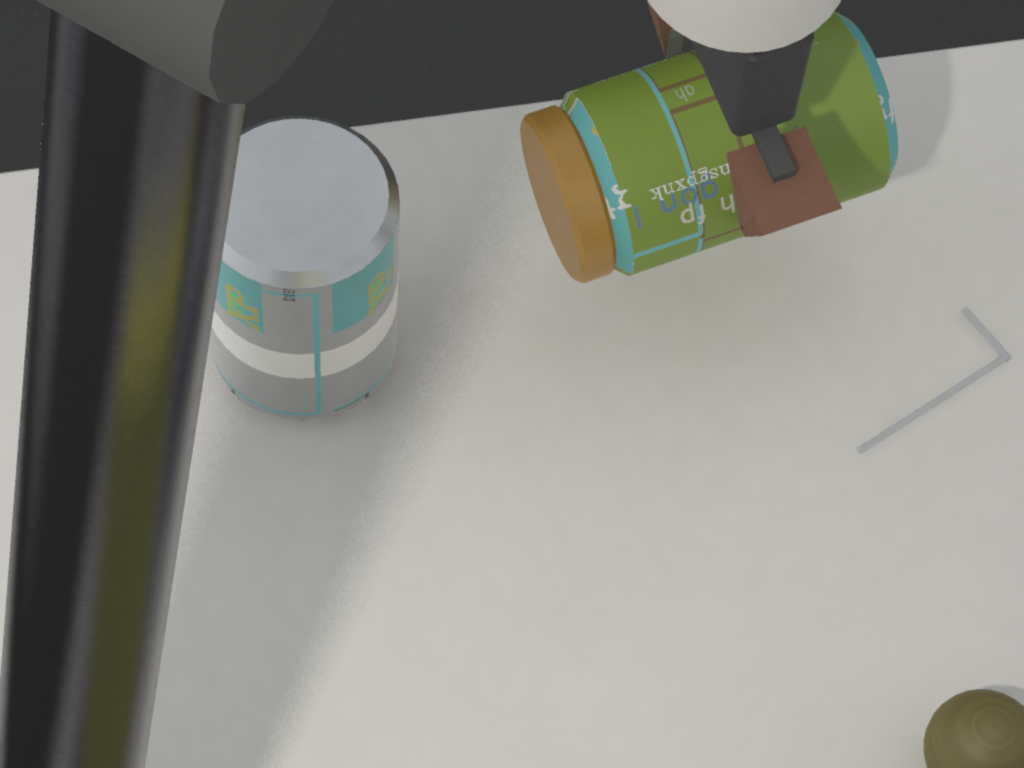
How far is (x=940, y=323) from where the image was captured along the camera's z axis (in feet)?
3.58

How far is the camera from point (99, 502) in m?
0.60

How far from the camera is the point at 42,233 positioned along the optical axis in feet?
1.81

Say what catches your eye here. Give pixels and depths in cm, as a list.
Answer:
- hex key [947,393]: 107.4 cm
- can [307,270]: 96.2 cm

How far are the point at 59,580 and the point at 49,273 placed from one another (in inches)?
3.83

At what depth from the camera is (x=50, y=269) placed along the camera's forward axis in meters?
0.55

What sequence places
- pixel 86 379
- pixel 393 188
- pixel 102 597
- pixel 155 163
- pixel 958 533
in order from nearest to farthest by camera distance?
pixel 155 163
pixel 86 379
pixel 102 597
pixel 393 188
pixel 958 533

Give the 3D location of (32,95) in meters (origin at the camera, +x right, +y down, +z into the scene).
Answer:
(-0.333, -0.200, 1.868)

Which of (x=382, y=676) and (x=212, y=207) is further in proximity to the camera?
(x=382, y=676)

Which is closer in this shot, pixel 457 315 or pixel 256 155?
pixel 256 155

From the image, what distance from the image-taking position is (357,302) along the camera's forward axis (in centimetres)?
98.7

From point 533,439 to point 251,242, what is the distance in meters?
0.15

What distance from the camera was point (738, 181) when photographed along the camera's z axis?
94.6 centimetres

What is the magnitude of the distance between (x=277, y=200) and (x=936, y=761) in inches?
12.32

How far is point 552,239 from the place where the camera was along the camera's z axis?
41.57 inches

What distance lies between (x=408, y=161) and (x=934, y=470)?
25.1 cm

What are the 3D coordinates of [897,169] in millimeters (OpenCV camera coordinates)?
(162, -90, 1128)

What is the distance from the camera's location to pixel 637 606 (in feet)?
3.36
